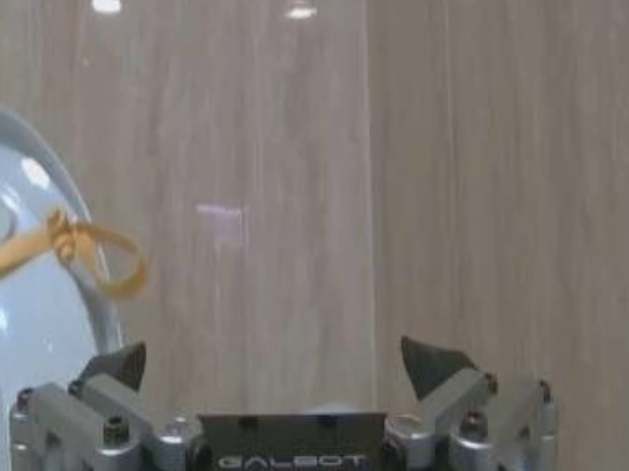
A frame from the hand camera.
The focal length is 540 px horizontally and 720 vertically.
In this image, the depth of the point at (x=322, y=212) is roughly 0.77 meters.
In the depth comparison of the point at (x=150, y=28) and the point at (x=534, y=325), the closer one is the point at (x=534, y=325).
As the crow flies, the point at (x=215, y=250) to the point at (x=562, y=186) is 0.47 meters.
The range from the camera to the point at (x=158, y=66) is 0.73 meters.
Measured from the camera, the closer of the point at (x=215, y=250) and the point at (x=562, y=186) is the point at (x=562, y=186).
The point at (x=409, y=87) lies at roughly 0.64 meters from the camera.
